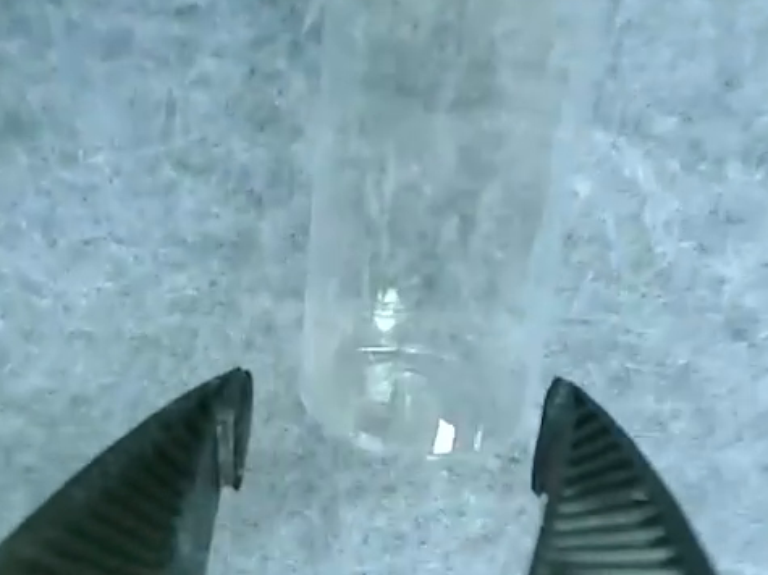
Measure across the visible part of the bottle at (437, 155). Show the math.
Real size ≈ 5.0 cm
Edge pixels: (311, 142), (563, 168)
Size in the image = √((563 - 311)² + (168 - 142)²) = 253 px
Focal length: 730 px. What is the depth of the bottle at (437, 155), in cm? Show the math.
Distance = focal length × real size / size in the image = 730 × 5.0 / 253 = 14.4 cm
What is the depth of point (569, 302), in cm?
15.3
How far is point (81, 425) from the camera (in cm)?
16.5
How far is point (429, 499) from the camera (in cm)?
17.1
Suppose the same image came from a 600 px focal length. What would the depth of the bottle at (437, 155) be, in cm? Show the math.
Distance = focal length × real size / size in the image = 600 × 5.0 / 253 = 11.9 cm
